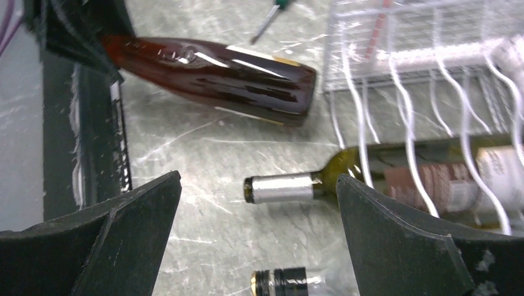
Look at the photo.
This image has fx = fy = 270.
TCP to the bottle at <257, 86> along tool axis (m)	0.15
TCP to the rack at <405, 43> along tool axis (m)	0.22
